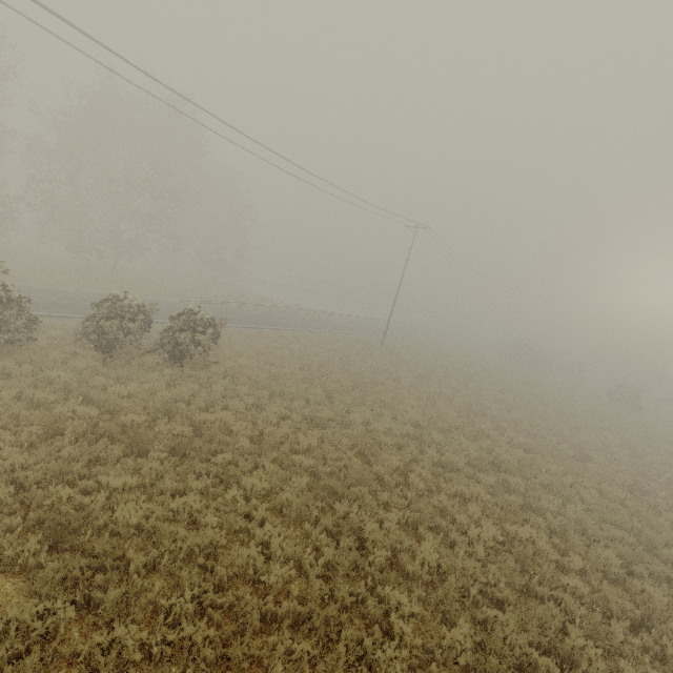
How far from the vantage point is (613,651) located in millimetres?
6570

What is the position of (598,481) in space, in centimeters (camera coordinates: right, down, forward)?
(1121, 618, 1438)

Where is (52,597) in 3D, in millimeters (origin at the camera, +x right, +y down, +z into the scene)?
(-4151, 3813, 4910)

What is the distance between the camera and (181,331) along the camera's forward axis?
550 inches

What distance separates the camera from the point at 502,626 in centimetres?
614

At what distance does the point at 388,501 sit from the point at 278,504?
3059 mm

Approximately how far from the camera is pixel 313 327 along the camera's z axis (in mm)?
33688

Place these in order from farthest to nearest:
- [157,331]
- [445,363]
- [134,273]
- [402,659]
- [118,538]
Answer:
[134,273], [445,363], [157,331], [118,538], [402,659]

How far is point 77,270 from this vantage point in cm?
3055

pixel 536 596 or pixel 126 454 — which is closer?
pixel 536 596

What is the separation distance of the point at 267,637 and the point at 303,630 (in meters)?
0.59

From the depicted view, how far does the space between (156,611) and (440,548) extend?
5912mm

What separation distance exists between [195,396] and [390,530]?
27.2 ft

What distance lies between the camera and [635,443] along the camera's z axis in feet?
69.2

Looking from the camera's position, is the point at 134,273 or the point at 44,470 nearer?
the point at 44,470

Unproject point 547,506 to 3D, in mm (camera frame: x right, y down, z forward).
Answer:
(6863, 5528, 10953)

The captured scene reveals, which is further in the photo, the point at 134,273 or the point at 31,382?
the point at 134,273

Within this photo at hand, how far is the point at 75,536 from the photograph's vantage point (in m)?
5.87

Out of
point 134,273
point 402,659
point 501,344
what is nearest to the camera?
point 402,659

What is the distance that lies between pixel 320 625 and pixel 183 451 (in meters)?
5.59

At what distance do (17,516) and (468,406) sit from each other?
18.7 metres

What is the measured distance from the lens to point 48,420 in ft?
28.2
